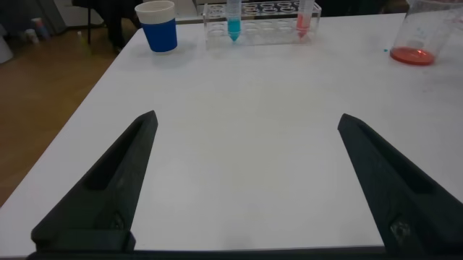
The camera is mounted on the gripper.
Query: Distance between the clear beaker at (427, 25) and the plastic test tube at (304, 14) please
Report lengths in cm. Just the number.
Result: 20.5
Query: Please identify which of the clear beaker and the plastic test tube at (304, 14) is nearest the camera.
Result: clear beaker
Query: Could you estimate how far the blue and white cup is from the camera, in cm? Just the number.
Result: 44.3
